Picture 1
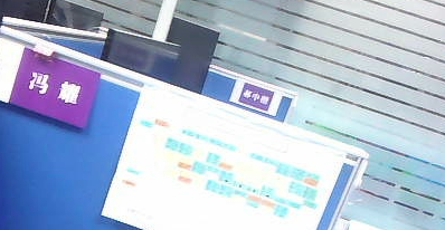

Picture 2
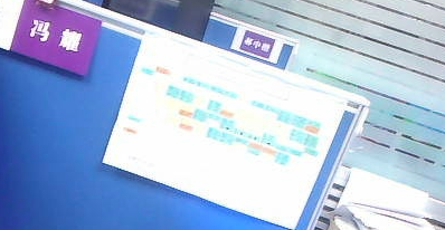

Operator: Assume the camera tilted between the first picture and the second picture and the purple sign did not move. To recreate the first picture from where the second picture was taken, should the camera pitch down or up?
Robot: Up.
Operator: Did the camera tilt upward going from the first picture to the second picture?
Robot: No.
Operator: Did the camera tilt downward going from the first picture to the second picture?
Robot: Yes.
